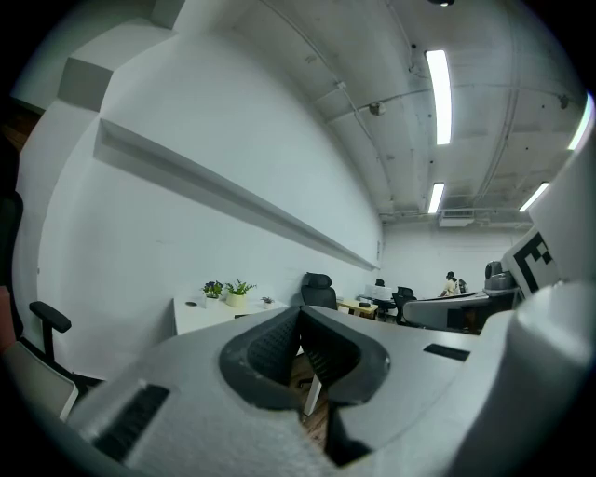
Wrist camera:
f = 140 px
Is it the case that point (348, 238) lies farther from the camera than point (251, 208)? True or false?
true
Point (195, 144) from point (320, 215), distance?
122.0 cm
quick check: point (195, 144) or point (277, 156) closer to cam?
point (195, 144)
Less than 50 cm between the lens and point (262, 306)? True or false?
false
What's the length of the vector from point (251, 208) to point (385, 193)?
339.2 cm
